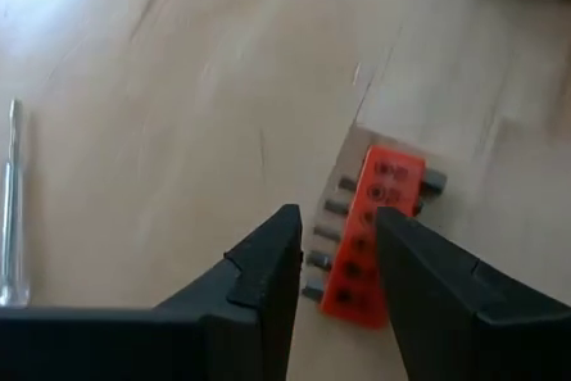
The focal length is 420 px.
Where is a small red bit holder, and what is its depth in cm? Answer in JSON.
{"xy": [370, 234], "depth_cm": 10.8}
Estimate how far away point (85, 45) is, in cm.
15.6
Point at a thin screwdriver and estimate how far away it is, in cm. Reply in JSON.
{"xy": [9, 202], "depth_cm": 13.6}
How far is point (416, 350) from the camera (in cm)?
7.9
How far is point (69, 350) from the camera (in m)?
0.036
